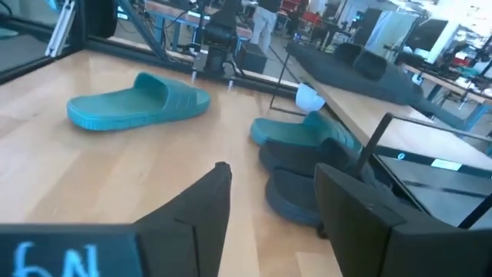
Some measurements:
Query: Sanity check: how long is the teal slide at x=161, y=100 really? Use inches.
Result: 9.8 inches
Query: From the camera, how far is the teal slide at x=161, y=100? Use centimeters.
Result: 46.0 centimeters
